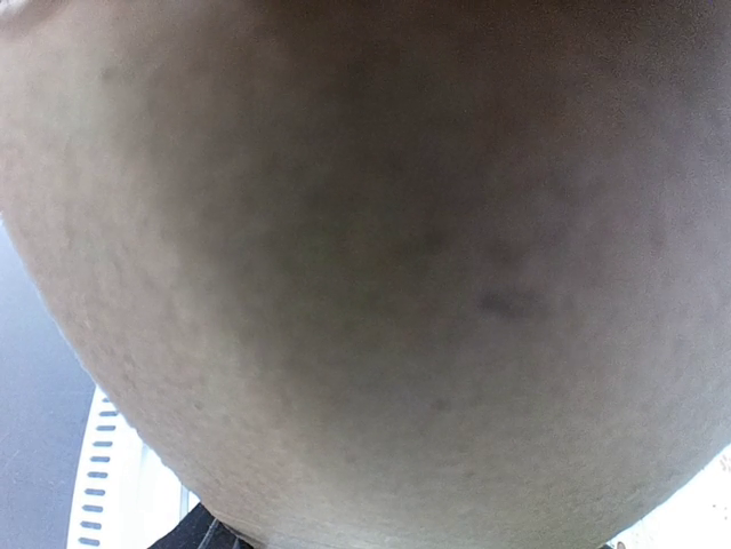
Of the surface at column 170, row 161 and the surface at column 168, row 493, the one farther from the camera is the surface at column 168, row 493.
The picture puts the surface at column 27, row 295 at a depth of 29.9 cm.
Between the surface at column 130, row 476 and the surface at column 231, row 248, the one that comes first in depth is the surface at column 231, row 248.
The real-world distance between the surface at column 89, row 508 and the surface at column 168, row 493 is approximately 6.0 cm.
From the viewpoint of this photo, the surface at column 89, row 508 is 16.4 cm away.
